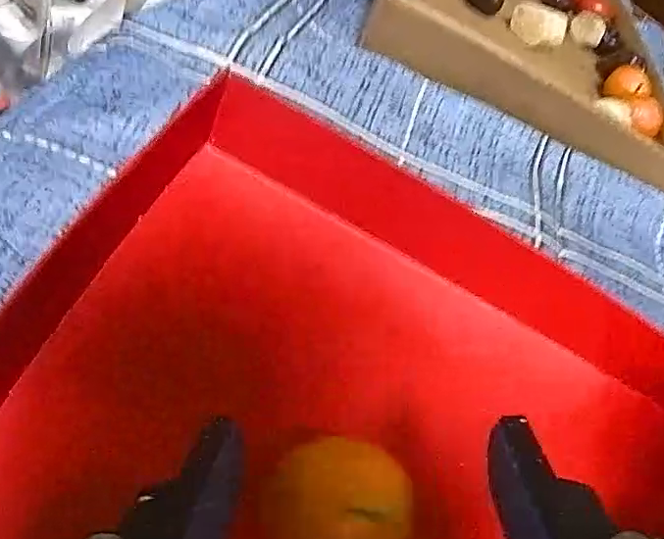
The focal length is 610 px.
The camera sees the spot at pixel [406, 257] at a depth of twenty-one centimetres.
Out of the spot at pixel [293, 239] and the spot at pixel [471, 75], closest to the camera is the spot at pixel [293, 239].
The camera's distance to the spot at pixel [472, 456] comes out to eighteen centimetres.
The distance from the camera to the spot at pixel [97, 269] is sixteen centimetres.
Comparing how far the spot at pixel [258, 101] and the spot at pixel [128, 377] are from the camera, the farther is the spot at pixel [258, 101].
